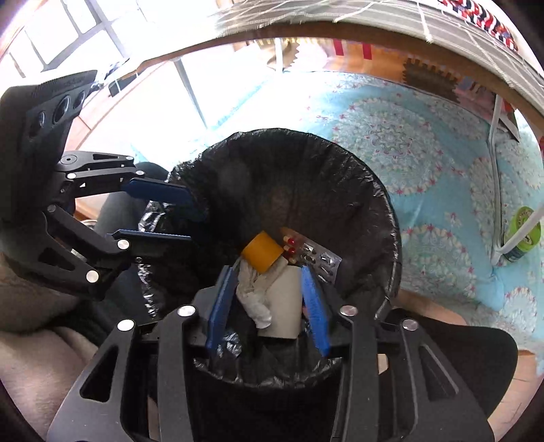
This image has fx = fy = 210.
The estimated depth of the spot at pixel (251,383) from the camera is 0.120 meters.
The spot at pixel (294,125) sits 0.399 meters from the camera.
Along the camera's viewing axis, the spot at pixel (147,225) is 0.192 meters out.
Between the spot at pixel (143,107) and the spot at pixel (299,340), the more distant from the lens is the spot at pixel (143,107).
The spot at pixel (125,253) has a depth from the camera of 0.097 meters.
As far as I can tell, the spot at pixel (142,228) is 0.193 meters from the camera.
The estimated distance from the spot at pixel (299,340) to the spot at pixel (251,383) is 0.088 meters.
